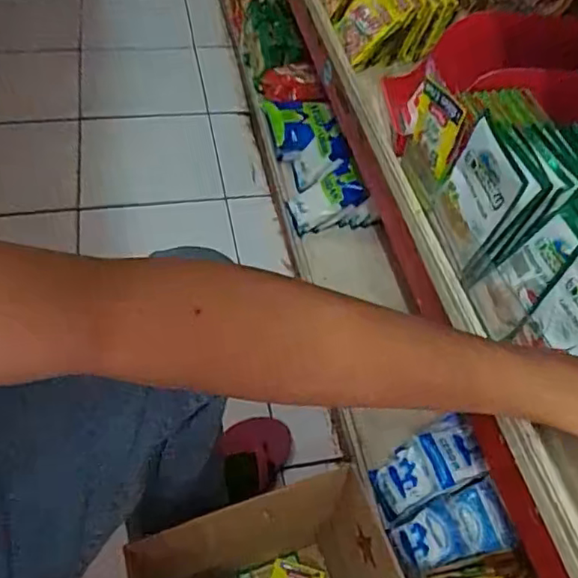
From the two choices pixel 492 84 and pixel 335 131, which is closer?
pixel 492 84

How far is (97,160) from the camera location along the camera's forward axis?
1449 millimetres

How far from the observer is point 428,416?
86.6cm

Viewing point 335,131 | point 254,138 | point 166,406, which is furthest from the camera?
point 254,138

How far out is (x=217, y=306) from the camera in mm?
317

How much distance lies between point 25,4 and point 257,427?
1504mm

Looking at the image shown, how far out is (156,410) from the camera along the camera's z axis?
0.486 m

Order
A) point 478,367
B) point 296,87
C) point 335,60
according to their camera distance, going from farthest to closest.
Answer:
1. point 296,87
2. point 335,60
3. point 478,367

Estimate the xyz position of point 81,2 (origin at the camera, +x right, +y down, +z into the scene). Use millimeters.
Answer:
(-576, -797, 1656)

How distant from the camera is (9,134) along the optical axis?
4.481 ft

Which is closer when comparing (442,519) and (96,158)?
(442,519)

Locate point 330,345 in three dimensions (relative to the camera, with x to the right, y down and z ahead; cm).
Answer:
(2.2, 2.9, 31.0)

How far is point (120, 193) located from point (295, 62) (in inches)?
20.22

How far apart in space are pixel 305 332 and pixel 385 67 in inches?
21.23

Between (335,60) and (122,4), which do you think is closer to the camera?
(335,60)

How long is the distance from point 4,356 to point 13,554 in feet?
0.700

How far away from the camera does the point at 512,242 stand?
490mm

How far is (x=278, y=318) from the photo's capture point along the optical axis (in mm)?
313

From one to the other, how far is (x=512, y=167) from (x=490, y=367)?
211 mm

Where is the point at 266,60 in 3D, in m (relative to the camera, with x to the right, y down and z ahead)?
(-0.053, -0.550, 1.429)

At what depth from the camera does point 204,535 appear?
0.594m

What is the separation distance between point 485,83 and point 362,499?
0.445 metres

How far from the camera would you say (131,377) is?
1.082 feet
